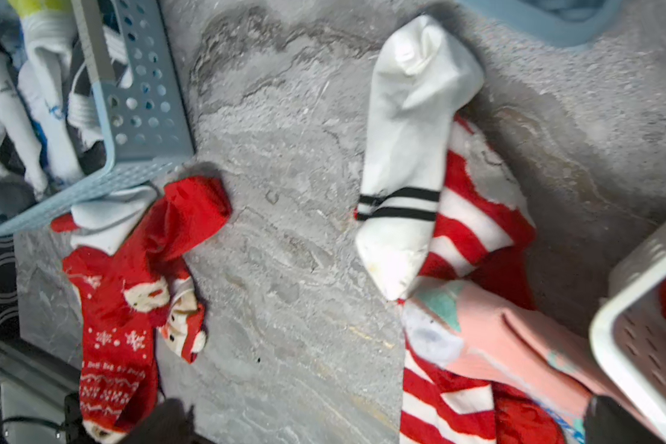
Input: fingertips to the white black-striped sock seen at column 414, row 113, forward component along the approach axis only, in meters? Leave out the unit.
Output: 0.179
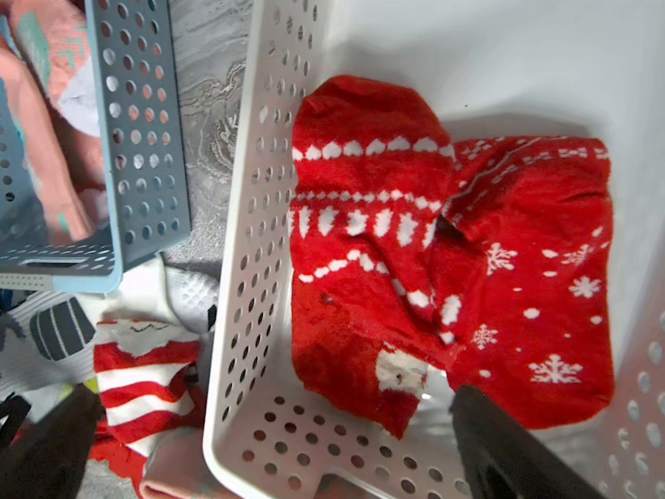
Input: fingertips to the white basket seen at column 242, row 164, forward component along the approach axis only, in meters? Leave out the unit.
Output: 0.103
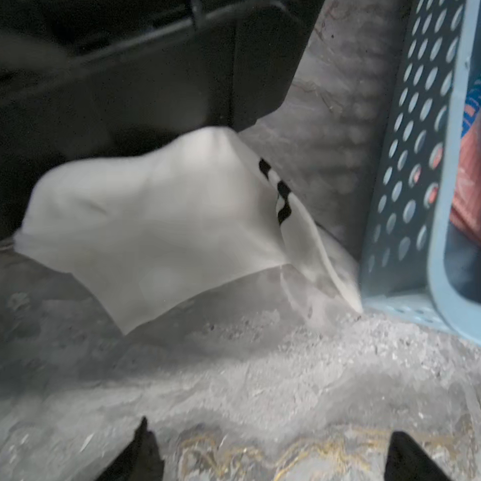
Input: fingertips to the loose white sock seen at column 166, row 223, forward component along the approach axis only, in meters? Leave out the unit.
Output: 0.095
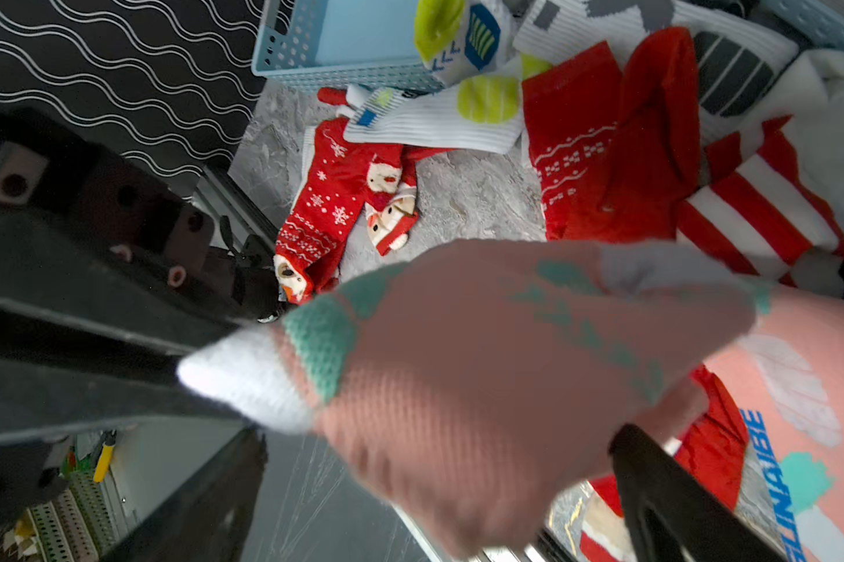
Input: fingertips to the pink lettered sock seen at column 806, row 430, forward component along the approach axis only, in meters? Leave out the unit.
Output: 0.080
